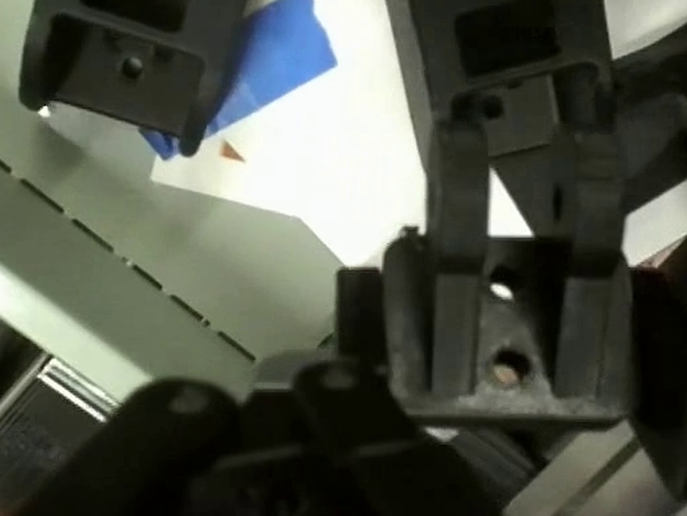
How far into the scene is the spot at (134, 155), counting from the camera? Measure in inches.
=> about 10.8 inches
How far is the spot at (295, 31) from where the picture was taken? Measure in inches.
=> about 10.5 inches
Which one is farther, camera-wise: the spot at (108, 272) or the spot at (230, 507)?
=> the spot at (108, 272)
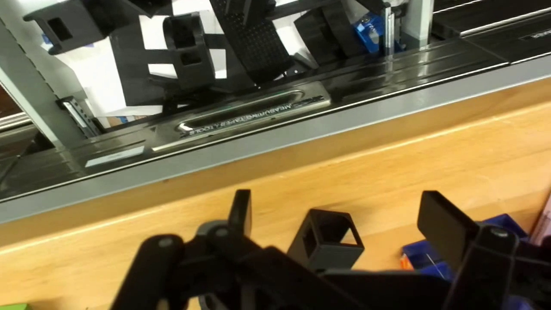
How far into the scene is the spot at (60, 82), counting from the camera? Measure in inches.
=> about 16.9 inches
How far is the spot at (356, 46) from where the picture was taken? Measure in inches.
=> about 17.4 inches
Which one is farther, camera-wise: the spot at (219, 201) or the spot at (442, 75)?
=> the spot at (442, 75)
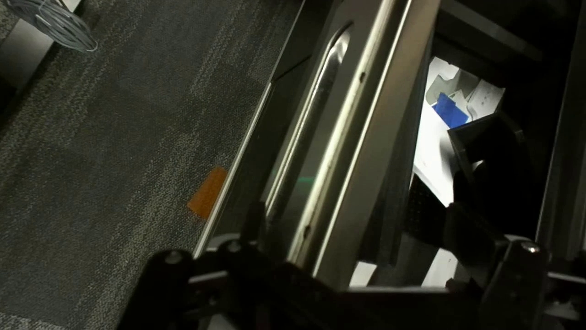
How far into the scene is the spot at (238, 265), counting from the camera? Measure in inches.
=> about 4.2 inches
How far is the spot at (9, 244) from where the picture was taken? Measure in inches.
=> about 27.2 inches
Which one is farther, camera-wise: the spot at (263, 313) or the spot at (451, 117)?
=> the spot at (451, 117)
